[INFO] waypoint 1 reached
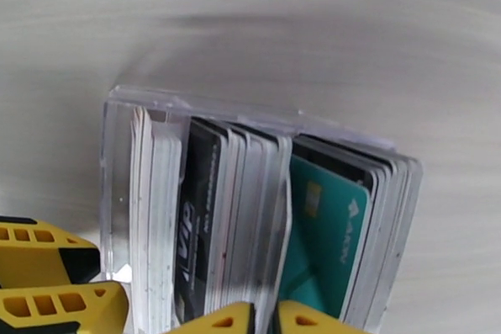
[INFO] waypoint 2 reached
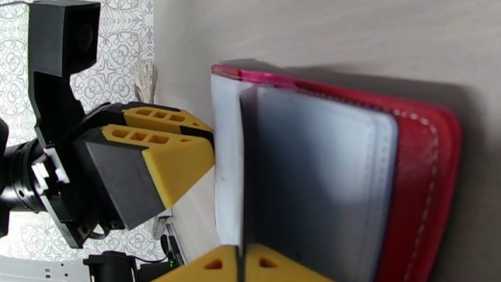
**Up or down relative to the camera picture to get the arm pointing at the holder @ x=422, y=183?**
up

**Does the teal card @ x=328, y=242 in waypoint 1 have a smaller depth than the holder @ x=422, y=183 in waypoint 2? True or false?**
false

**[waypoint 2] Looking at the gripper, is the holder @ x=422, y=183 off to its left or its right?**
right

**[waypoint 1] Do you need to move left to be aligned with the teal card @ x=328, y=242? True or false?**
false

